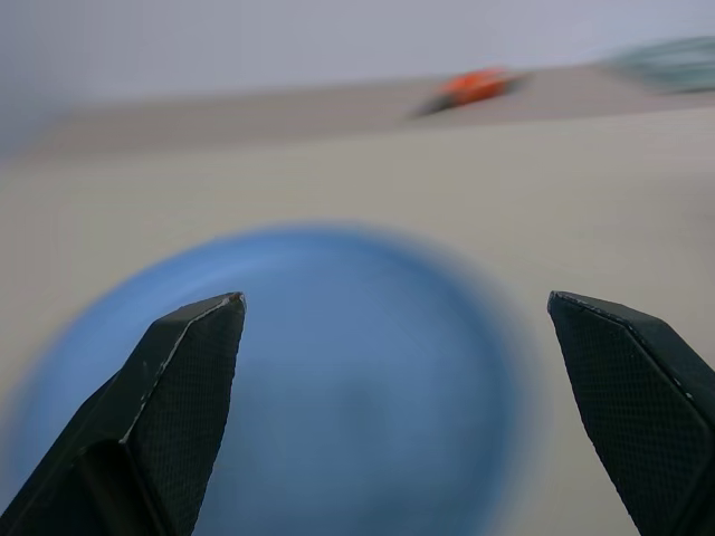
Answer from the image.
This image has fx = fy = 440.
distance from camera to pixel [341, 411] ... 168 millimetres.
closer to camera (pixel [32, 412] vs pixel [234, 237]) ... Pixel [32, 412].
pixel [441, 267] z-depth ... 222 millimetres.
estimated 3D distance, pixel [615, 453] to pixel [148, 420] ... 77 millimetres.
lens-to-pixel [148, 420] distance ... 61 millimetres.
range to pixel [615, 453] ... 78 millimetres.
